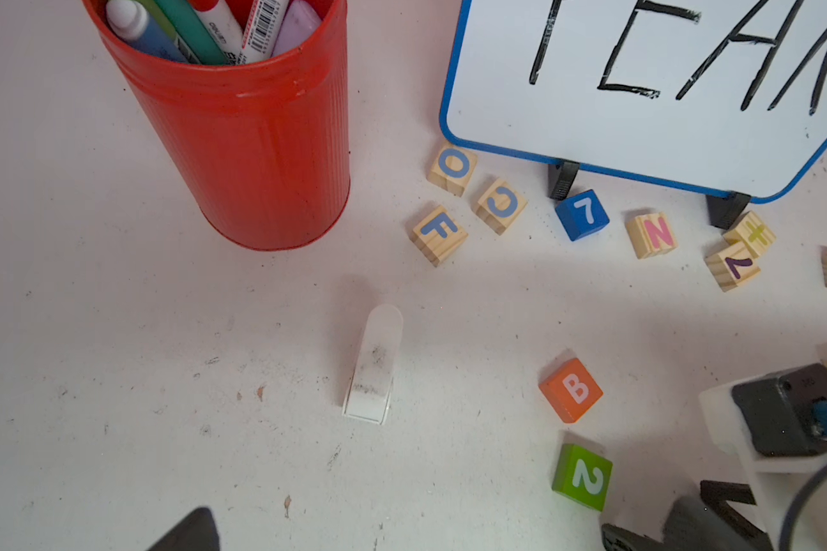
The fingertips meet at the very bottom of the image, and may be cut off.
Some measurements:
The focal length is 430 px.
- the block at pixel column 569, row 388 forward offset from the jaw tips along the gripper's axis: 6.6 inches
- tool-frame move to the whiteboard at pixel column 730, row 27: 7.9 inches to the right; 4.2 inches up; 10.2 inches forward
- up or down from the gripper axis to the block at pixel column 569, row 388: down
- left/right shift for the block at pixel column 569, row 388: 3.9 inches to the right
